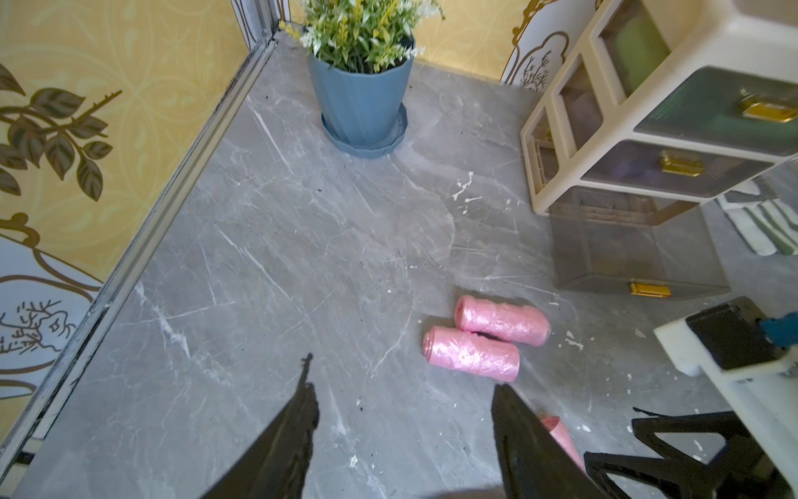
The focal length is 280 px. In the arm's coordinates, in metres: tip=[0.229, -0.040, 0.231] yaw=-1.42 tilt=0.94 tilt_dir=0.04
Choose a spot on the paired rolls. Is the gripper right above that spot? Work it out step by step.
Paired rolls: pixel (473, 352)
Where the gripper would land: (368, 393)
Error right in the image ~ 0.107 m
Error up in the image ~ 0.037 m
Image right, in the arm's axes = (cos(yaw), sin(yaw)) = (cos(-1.42), sin(-1.42)) = (0.150, -0.989)
Image up, in the arm's axes = (-sin(yaw), cos(yaw)) = (0.989, 0.150)
Move = error right * image right + error up * image up = 0.107 * (0.150, -0.989) + 0.037 * (0.989, 0.150) = (0.053, -0.100) m
Target = tip + move = (0.229, -0.040) + (0.053, -0.100) = (0.282, -0.140) m
Length of the move = sqrt(0.053**2 + (-0.100)**2) = 0.113 m
Lined up (within 0.02 m)? 0.113 >= 0.02, so no
